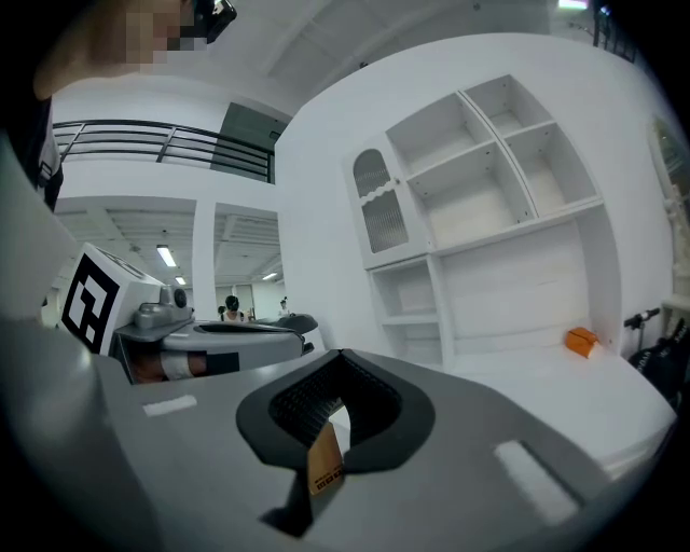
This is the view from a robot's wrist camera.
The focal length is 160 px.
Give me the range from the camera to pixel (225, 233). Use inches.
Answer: 88.2 in
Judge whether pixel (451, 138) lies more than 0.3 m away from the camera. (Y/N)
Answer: Y
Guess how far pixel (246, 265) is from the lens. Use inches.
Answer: 172.2 in
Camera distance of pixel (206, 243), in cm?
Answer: 130.5 cm
